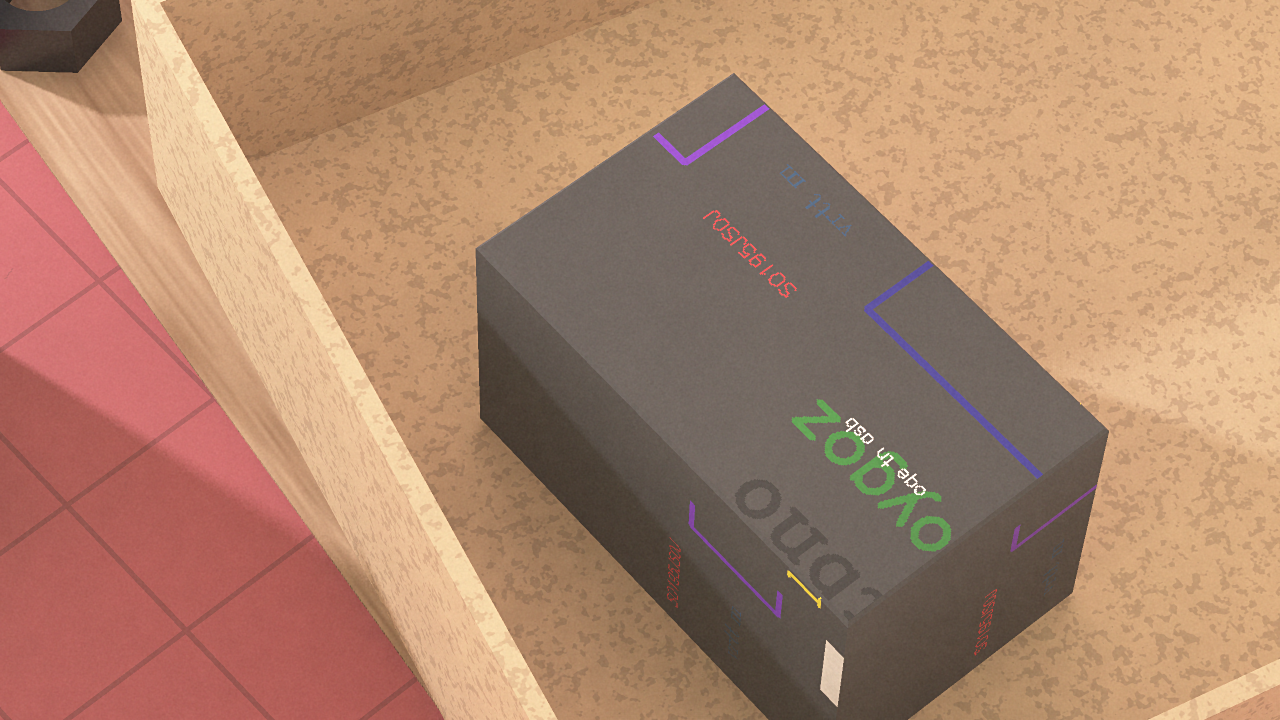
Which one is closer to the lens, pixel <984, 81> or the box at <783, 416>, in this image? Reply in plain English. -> Should be the box at <783, 416>.
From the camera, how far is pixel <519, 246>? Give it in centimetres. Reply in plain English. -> Roughly 86.0 cm from the viewpoint.
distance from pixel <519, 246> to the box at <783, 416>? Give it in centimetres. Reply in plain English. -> approx 6.9 cm
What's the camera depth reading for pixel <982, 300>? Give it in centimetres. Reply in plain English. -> I'd estimate 94.0 cm.
